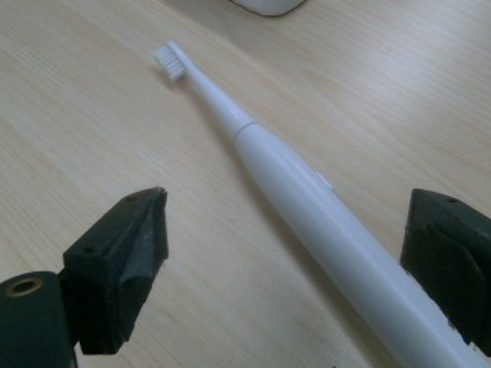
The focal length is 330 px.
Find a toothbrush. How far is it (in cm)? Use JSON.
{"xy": [392, 302], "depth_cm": 12.1}
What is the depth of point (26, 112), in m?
0.17
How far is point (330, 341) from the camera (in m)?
0.14
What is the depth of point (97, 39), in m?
0.21
